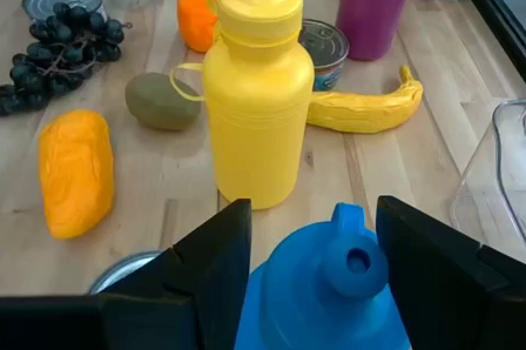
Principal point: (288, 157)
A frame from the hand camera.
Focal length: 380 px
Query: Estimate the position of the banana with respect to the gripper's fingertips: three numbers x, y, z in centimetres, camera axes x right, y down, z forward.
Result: 5.3, -5.6, 25.9
